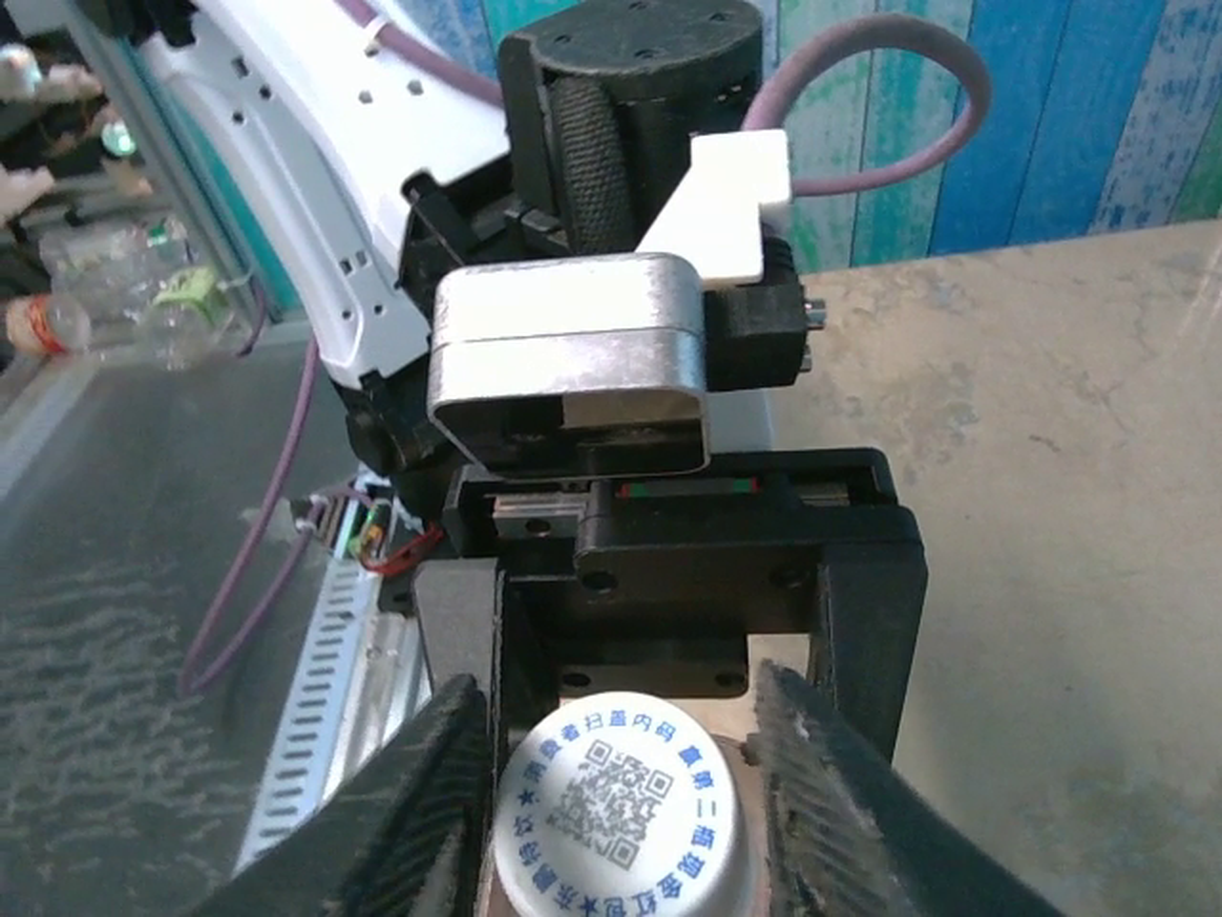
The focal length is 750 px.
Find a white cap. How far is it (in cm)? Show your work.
Location: (621, 822)
Endpoints: (499, 805), (739, 805)
Apparent size = 739 − 499 = 240 px
True size ≈ 2.8 cm
Distance = focal length × true size ÷ apparent size = 750 × 2.8 ÷ 240 = 8.8 cm
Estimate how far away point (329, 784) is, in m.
0.427
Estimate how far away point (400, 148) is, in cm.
26.7
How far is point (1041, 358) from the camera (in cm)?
59.2
